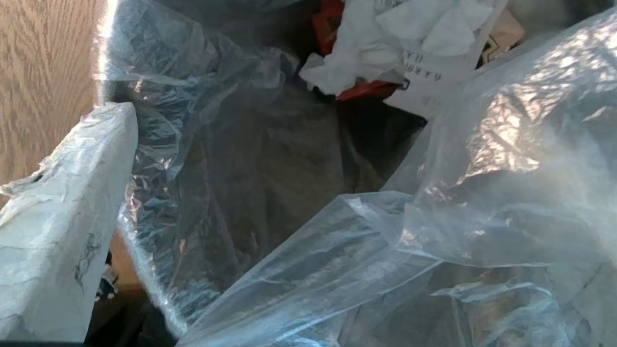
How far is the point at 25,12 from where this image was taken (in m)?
0.441

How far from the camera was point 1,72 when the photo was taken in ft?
1.568

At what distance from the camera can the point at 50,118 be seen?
0.492 metres

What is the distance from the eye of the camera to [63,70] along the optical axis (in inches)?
18.20

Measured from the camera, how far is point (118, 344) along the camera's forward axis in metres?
0.415
